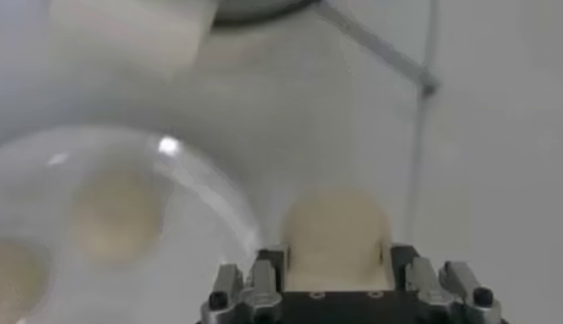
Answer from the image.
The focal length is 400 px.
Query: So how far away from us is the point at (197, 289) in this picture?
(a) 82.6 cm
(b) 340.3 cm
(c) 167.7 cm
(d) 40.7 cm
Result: (d) 40.7 cm
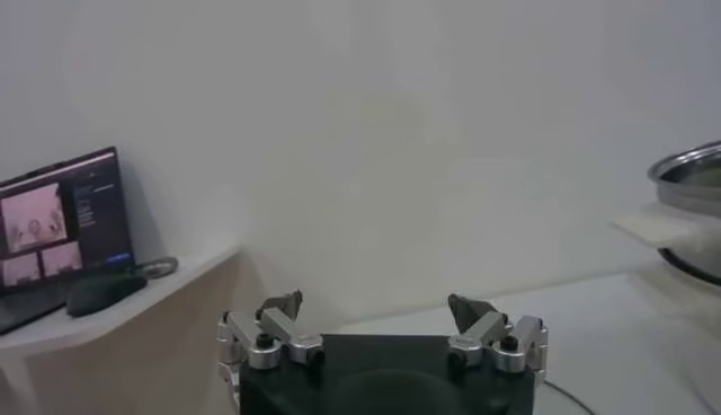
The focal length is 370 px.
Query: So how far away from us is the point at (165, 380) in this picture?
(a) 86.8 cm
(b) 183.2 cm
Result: (a) 86.8 cm
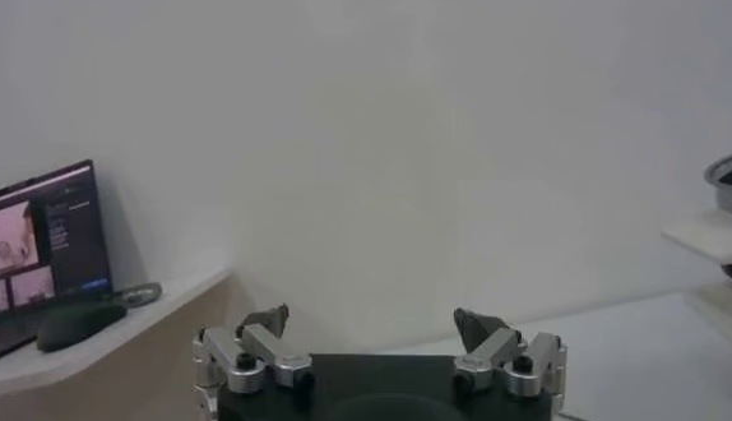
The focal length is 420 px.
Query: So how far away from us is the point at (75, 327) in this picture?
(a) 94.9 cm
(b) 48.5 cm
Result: (b) 48.5 cm
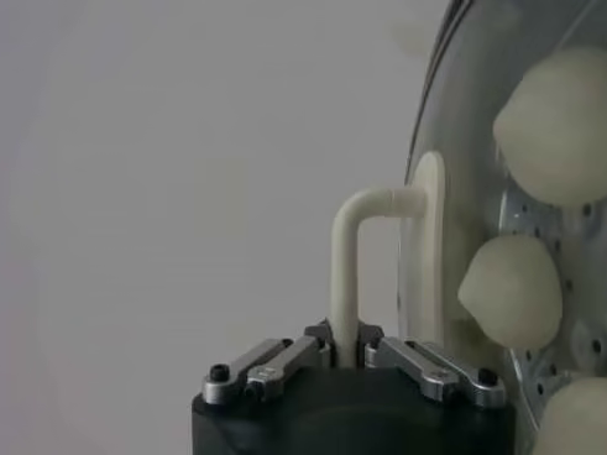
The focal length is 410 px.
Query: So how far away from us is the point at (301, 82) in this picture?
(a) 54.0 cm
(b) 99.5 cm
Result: (a) 54.0 cm
